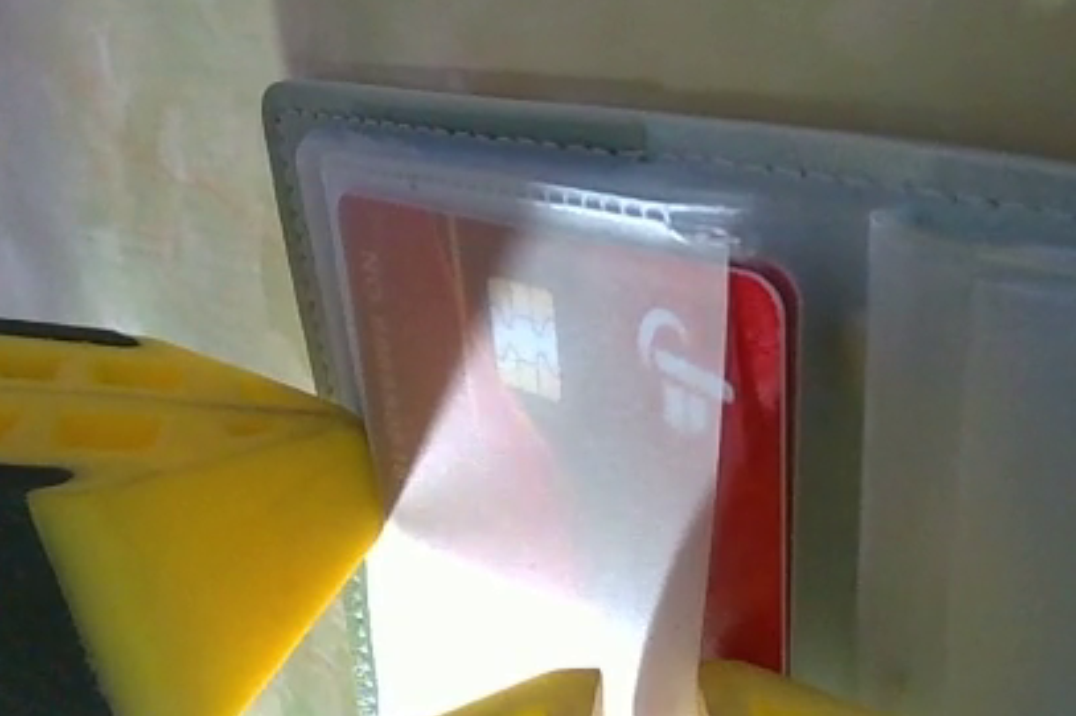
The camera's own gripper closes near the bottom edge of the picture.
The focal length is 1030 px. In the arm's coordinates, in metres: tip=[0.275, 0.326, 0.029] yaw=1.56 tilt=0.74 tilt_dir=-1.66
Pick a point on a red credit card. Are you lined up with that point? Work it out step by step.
Red credit card: at (757, 442)
Where the gripper would land if lowered straight down: (683, 684)
Gap right in the image ≈ 0.009 m
Gap up in the image ≈ 0.029 m
Image right, in the arm's axes = (cos(yaw), sin(yaw)) = (cos(1.56), sin(1.56)) = (0.011, 1.000)
Image up, in the arm's axes = (-sin(yaw), cos(yaw)) = (-1.000, 0.011)
Move = gap right · image right + gap up · image up = 0.009 · (0.011, 1.000) + 0.029 · (-1.000, 0.011) = (-0.029, 0.009) m
Target = tip + move = (0.275, 0.326) + (-0.029, 0.009) = (0.246, 0.335) m
Distance to move = √((-0.029)² + 0.009²) = 0.030 m
Lined up (within 0.02 m)? 0.030 ≥ 0.02, so no
